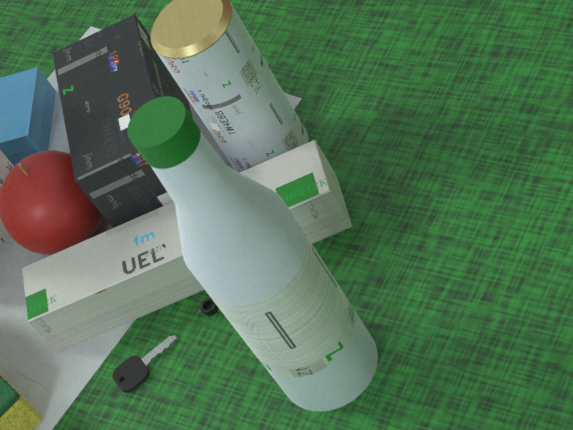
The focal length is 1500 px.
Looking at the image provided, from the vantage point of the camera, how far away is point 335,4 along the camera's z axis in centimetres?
104.4

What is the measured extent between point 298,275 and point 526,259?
0.526ft

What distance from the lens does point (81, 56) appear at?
0.986m

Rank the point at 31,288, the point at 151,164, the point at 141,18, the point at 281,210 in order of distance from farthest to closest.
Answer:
the point at 141,18 > the point at 31,288 > the point at 281,210 > the point at 151,164

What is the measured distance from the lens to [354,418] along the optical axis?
84.1 centimetres

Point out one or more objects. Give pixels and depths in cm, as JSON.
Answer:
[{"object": "can", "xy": [226, 81], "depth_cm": 89.0}]

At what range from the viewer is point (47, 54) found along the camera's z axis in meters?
1.132

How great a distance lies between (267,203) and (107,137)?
21.4cm

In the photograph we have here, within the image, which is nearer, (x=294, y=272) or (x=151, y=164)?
(x=151, y=164)

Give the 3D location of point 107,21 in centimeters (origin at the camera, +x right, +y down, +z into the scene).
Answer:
(-13.5, -14.6, 112.8)

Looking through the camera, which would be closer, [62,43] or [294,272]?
[294,272]

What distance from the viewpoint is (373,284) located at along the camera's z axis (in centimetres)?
89.0

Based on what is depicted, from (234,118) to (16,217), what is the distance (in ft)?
0.527

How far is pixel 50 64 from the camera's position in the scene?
1.124 meters

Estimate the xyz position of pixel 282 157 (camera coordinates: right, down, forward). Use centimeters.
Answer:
(-0.2, -3.6, 92.3)

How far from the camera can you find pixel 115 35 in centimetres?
98.6

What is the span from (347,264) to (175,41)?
0.556 ft

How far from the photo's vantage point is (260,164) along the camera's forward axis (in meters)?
0.926
